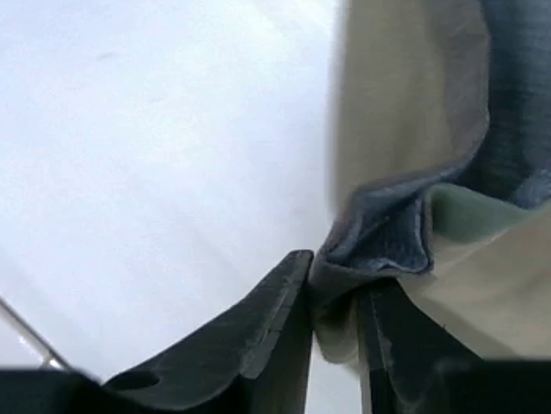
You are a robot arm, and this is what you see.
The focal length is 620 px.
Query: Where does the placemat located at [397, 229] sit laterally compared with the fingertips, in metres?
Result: Maybe 0.015 m to the right.
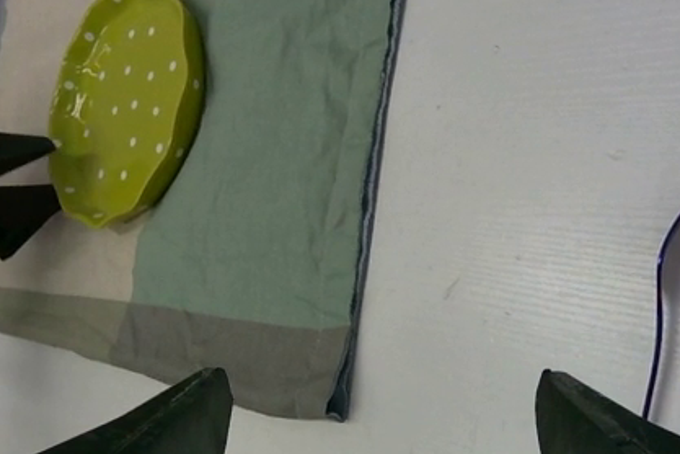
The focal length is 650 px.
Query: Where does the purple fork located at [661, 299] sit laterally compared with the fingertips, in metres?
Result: Maybe 0.109 m to the right.
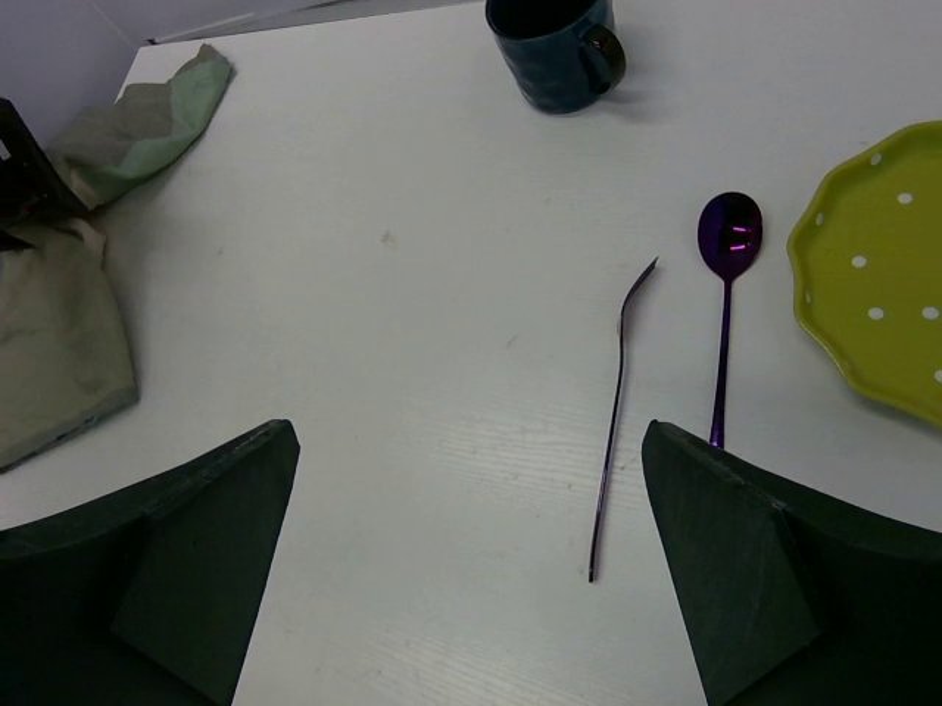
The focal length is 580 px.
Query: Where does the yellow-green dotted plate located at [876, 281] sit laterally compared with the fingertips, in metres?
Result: Maybe 0.242 m to the right.
